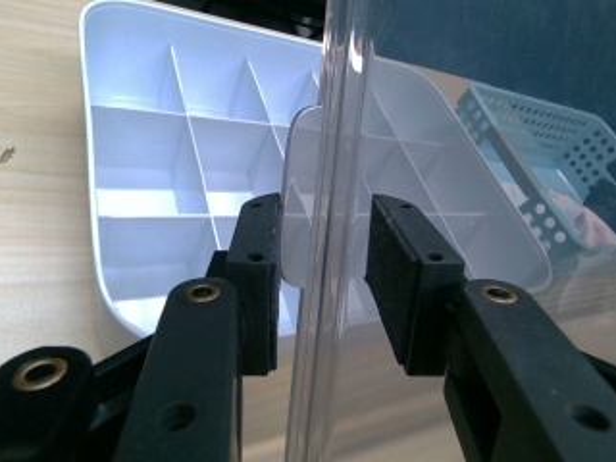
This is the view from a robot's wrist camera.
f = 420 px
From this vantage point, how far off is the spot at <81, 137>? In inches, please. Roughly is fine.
Depth: 11in.

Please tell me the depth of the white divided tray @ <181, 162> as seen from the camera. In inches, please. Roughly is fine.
Its depth is about 11in.

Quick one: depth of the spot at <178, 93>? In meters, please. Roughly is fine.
The spot at <178, 93> sits about 0.29m away.

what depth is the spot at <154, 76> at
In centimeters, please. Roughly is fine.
Somewhere near 31cm.

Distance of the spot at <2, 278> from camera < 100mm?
nope

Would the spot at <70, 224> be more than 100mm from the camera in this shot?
yep

